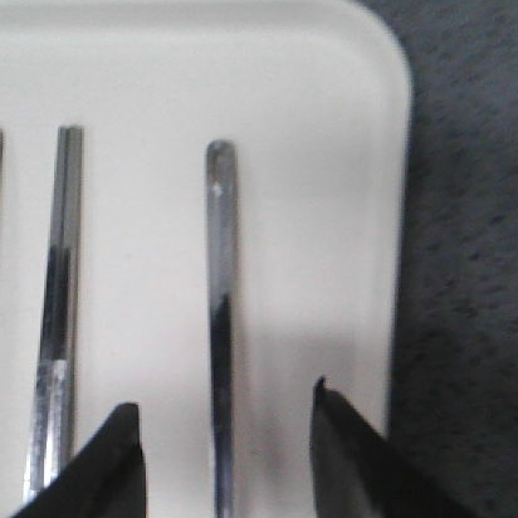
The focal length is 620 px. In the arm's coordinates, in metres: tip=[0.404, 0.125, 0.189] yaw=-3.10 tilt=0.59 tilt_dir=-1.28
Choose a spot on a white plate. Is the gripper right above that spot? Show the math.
White plate: at (294, 74)
Where the gripper would land: (271, 429)
Error right in the picture ≈ 0.014 m
Error up in the picture ≈ 0.110 m
Picture right, in the arm's axes = (cos(yaw), sin(yaw)) = (cos(-3.10), sin(-3.10)) = (-0.999, -0.042)
Picture up, in the arm's axes = (-sin(yaw), cos(yaw)) = (0.042, -0.999)
Move = error right × picture right + error up × picture up = 0.014 × (-0.999, -0.042) + 0.110 × (0.042, -0.999) = (-0.009, -0.110) m
Goal = tip + move = (0.404, 0.125) + (-0.009, -0.110) = (0.395, 0.015) m
Length of the move = √((-0.009)² + (-0.110)²) = 0.110 m
Lined up (within 0.02 m)? 0.110 ≥ 0.02, so no
